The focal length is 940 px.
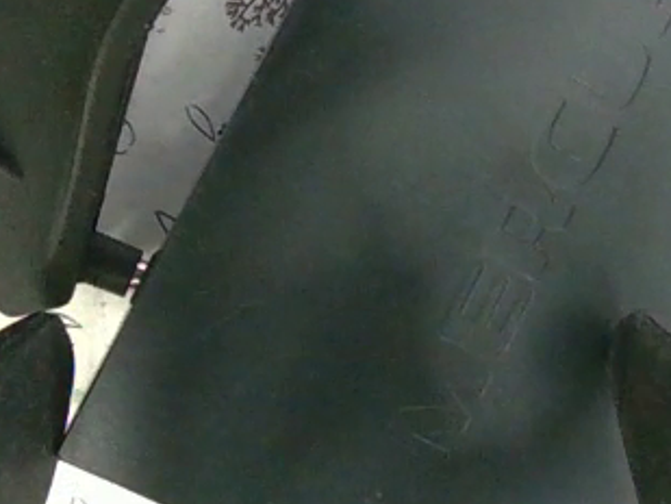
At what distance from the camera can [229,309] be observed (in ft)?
0.47

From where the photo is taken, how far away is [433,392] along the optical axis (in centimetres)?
14.9

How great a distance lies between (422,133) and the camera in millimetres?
145

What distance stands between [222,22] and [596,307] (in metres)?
0.08

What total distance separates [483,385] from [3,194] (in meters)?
0.08

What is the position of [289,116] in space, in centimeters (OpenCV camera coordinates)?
(-0.7, -2.1, 14.2)

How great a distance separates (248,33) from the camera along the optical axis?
16.5cm

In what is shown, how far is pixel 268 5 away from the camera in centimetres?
16.5

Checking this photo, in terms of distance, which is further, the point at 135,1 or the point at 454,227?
the point at 454,227

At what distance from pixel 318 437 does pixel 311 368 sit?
0.43 inches

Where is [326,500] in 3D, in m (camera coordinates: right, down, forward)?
(-0.001, 0.039, 0.147)

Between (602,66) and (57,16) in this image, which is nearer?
(57,16)

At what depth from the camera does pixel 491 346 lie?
0.15m

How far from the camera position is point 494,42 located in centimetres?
14.6

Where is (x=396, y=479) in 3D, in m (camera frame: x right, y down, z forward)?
(0.010, 0.036, 0.149)

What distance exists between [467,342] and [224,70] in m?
0.06

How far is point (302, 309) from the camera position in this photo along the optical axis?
0.474 ft

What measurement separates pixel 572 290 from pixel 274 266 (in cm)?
4.8

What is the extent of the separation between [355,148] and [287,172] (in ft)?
0.04

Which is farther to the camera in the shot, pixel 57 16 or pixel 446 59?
pixel 446 59

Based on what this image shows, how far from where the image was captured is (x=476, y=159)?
5.79 inches
